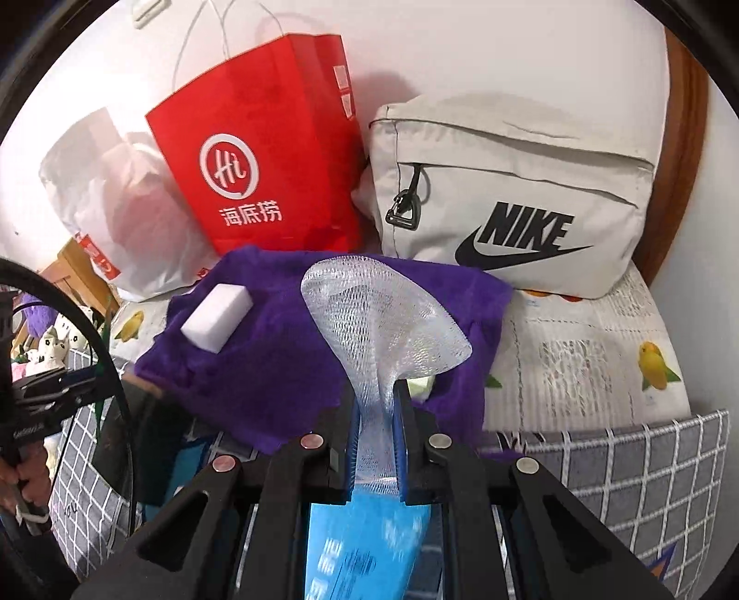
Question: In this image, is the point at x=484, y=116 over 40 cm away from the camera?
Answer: no

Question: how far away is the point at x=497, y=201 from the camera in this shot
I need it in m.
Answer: 0.225

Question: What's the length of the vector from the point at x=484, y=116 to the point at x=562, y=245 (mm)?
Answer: 145

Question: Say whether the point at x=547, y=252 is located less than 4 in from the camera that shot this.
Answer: no

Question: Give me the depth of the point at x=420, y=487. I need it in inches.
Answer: 2.5

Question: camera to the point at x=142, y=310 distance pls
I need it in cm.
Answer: 37.4

